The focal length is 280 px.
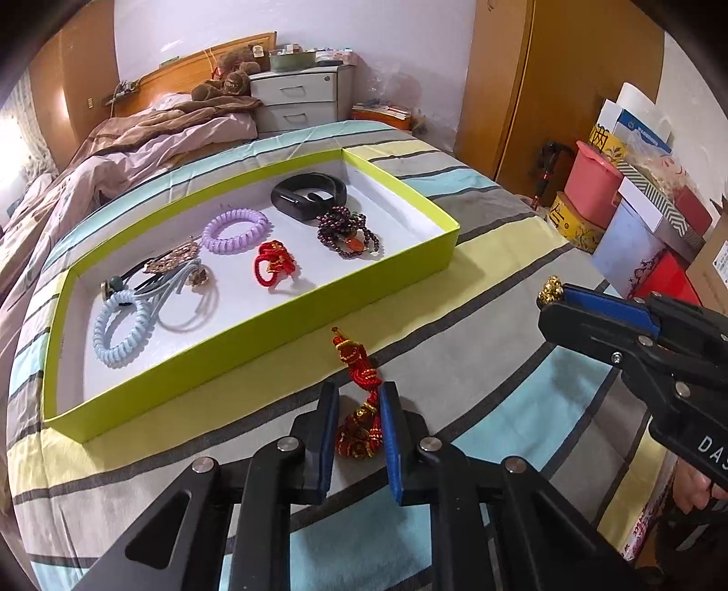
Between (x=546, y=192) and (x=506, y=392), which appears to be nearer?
(x=506, y=392)

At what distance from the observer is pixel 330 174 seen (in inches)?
9.35

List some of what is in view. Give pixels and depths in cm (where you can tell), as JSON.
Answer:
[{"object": "shallow lime-green box", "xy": [401, 268], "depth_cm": 15.0}, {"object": "gilt clip", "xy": [178, 263], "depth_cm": 17.0}, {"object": "red knotted cord bracelet", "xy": [274, 265]}, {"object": "pale blue coil hair tie", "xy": [118, 328]}, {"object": "dark garnet-coloured bead bracelet", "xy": [347, 232]}, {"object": "lilac coil tie", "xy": [234, 229]}]

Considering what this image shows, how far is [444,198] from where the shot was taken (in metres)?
0.232

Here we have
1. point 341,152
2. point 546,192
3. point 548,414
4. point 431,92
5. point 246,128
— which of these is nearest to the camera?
point 548,414

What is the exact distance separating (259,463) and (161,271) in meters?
0.169

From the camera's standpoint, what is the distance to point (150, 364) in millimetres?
129

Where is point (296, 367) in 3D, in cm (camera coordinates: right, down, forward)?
(-3.2, 2.5, 13.7)

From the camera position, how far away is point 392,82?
3.635 feet

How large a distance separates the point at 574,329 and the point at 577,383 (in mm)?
73

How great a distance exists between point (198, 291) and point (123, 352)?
6.6cm

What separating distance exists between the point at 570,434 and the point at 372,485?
0.111 meters

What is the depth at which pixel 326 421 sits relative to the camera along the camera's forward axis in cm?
8.9

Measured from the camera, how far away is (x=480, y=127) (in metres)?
0.876

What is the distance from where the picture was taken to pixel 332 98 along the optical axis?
2.981ft

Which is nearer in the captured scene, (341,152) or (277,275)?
(277,275)

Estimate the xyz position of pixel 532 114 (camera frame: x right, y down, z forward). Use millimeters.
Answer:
(529, -632, 568)

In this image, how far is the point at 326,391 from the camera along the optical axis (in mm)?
107
